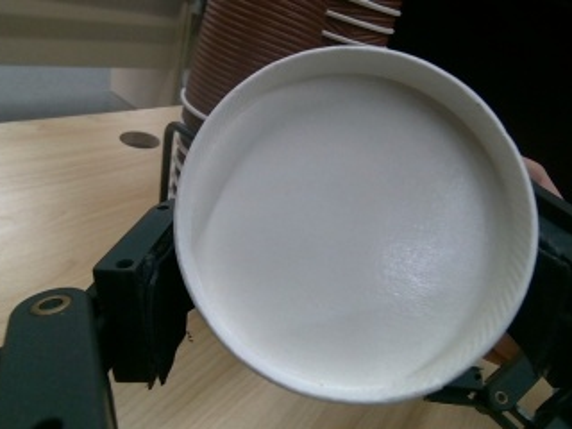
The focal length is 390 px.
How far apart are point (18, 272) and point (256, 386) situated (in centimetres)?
19.1

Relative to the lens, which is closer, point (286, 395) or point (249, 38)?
point (249, 38)

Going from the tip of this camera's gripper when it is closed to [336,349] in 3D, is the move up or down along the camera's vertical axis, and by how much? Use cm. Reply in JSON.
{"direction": "down", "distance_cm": 2.6}

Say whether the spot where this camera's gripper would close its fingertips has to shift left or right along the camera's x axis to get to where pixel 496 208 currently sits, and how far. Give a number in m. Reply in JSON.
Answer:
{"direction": "right", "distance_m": 0.032}

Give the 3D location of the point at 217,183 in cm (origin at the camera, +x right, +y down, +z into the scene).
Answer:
(-1.5, -0.7, 8.5)

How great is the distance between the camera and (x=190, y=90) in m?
0.250

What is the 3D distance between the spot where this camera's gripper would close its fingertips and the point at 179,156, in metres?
0.189

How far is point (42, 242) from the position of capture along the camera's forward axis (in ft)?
1.032

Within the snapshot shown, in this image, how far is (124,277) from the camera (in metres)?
0.069

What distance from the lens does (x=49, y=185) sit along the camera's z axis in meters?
0.378

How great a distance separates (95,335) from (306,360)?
39 millimetres

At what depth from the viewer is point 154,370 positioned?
3.01 inches

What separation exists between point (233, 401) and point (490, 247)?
0.213 m

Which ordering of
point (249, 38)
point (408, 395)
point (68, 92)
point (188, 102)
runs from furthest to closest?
1. point (68, 92)
2. point (188, 102)
3. point (249, 38)
4. point (408, 395)

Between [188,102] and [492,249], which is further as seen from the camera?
[188,102]

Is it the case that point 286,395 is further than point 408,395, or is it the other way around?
point 286,395

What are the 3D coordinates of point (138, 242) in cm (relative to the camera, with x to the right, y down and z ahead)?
(-2.9, 0.6, 7.8)

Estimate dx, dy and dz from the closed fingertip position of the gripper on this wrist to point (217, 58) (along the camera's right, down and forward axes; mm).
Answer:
(-53, -95, 119)

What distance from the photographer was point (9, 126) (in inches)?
17.62

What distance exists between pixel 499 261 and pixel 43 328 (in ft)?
0.276

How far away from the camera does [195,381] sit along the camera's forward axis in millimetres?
249

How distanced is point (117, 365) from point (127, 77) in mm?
2451

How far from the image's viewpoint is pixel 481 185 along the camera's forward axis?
83 millimetres

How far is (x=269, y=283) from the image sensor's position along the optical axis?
8.3 centimetres

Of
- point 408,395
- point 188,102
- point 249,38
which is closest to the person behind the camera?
point 408,395

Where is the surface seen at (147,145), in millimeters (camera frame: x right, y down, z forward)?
(-174, -87, 493)
